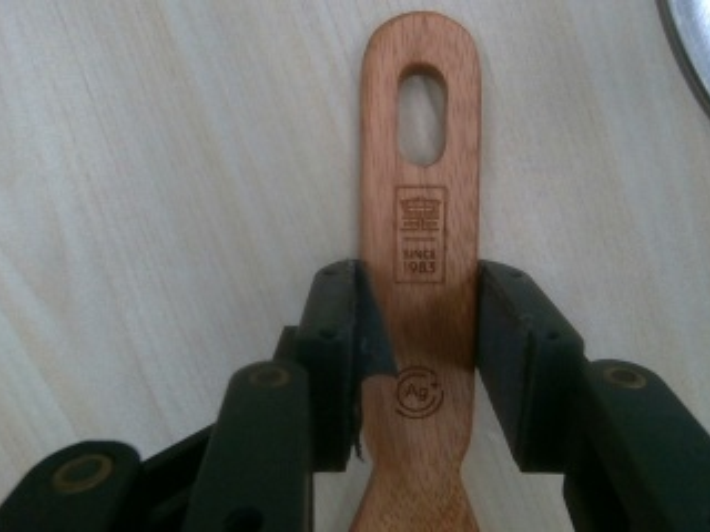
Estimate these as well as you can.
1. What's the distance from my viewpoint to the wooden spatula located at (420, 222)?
Around 8.5 cm
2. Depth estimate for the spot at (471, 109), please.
Around 8.3 cm
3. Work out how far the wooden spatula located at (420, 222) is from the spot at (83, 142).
Around 8.2 cm
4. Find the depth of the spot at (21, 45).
Around 11.0 cm
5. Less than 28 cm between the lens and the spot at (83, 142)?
Yes
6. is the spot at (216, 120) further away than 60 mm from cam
Yes
